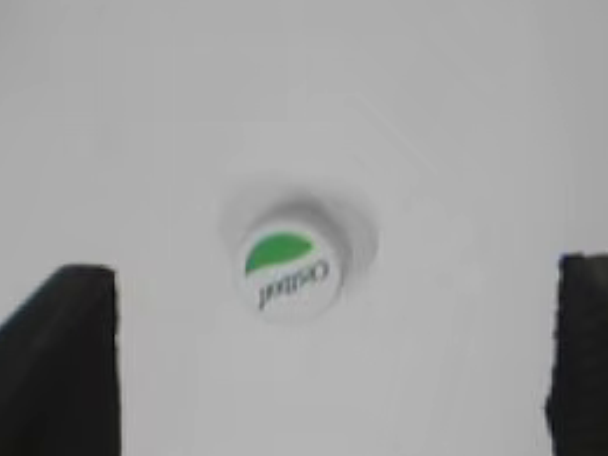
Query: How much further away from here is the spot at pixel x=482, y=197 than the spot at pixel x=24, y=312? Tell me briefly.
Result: The spot at pixel x=482, y=197 sits 20.8 cm further back.
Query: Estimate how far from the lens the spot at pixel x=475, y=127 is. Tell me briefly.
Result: Roughly 31.0 cm.
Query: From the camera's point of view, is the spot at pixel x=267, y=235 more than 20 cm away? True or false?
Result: true
